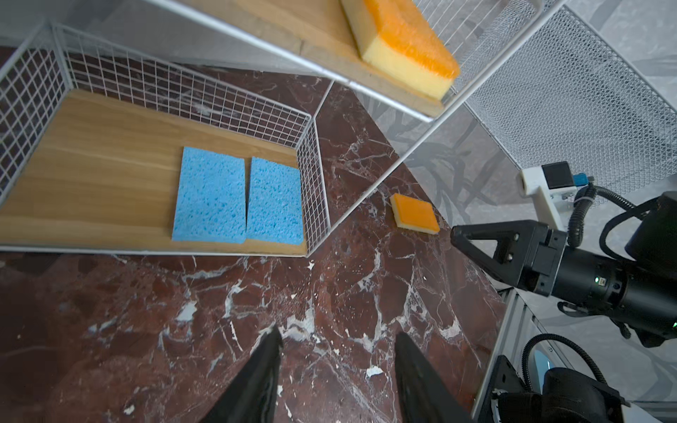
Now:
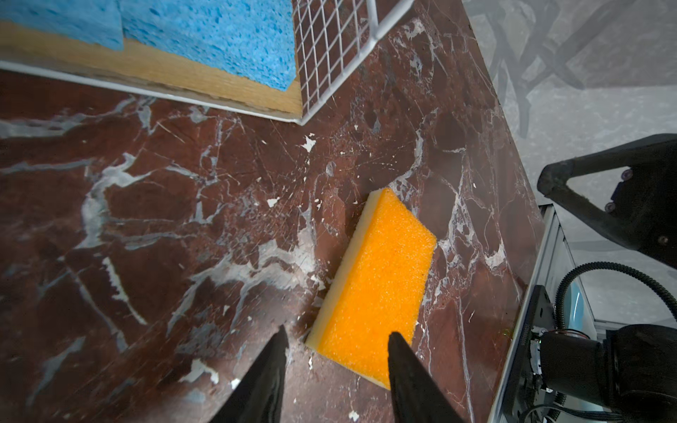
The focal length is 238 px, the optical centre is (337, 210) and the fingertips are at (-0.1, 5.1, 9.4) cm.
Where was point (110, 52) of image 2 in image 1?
[239, 244]
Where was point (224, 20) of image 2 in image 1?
[276, 225]
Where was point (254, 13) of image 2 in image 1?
[287, 219]
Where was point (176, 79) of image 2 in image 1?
[258, 248]
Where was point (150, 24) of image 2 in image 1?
[254, 234]
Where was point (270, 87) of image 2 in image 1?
[293, 244]
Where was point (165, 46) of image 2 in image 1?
[256, 239]
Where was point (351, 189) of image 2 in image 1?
[334, 287]
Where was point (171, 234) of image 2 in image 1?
[252, 312]
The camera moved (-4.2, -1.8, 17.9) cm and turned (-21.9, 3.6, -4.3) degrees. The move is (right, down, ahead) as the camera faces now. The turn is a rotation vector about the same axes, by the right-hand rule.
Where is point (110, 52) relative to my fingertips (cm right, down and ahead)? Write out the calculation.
In image 1: (239, 244)
Lens distortion: small
With the camera's turn undone = (239, 244) rotated by (21.9, -3.6, 4.3) degrees = (219, 143)
Shift in x = 219 − 110 = 109 px
Pixels from centre = 219 − 337 = -118 px
Depth = (focal length × move right − pixels from centre × move ahead) / shift = (238 × (-4.2) − (-118) × 17.9) / 109 = (-999.6 − (-2112.2)) / 109 = 1112.6 / 109 = 10.2 cm
Right of the camera ≈ -9.8 cm
Down from the camera ≈ -6.4 cm
From the fingertips = (right, down, depth) − fingertips = (-9.8, -6.4, 10.2) − (-0.1, 5.1, 9.4) = (-9.7, -11.5, 0.8) cm
Between the fingers? no
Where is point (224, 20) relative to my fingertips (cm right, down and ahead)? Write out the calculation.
In image 1: (276, 225)
Lens distortion: small, but non-square pixels can throw off triangulation
Depth by eye ≈ 11.8 cm
Right of the camera ≈ -5.6 cm
Down from the camera ≈ -8.9 cm
From the fingertips = (right, down, depth) − fingertips = (-5.6, -8.9, 11.8) − (-0.1, 5.1, 9.4) = (-5.5, -14.0, 2.4) cm
Between the fingers? no
